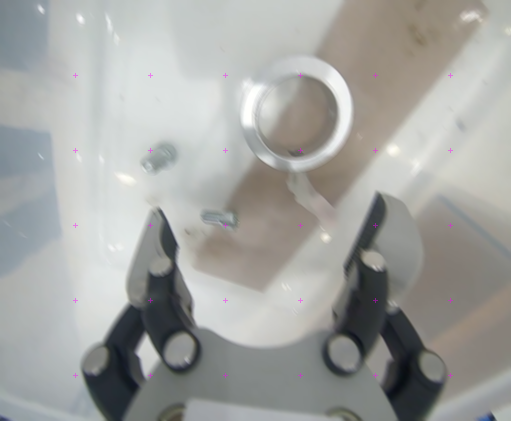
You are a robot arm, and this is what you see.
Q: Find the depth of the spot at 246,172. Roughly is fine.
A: Its depth is about 128 mm.
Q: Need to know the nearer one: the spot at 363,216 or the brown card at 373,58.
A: The brown card at 373,58, I think.
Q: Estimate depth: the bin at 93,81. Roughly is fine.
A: It's about 99 mm away.
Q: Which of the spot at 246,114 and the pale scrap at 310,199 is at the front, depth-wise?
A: The nearer one is the spot at 246,114.
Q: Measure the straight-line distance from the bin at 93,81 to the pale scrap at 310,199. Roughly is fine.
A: Approximately 131 mm.
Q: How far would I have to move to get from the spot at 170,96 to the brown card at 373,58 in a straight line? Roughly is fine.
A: Estimated: 95 mm.
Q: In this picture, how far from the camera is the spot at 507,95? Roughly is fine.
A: About 101 mm from the camera.
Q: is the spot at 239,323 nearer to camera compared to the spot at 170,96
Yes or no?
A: No
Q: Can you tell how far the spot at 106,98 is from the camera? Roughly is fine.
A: Somewhere near 104 mm.
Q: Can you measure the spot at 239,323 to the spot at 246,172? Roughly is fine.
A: It's about 165 mm.
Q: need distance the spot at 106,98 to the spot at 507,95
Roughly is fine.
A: Looks like 204 mm.
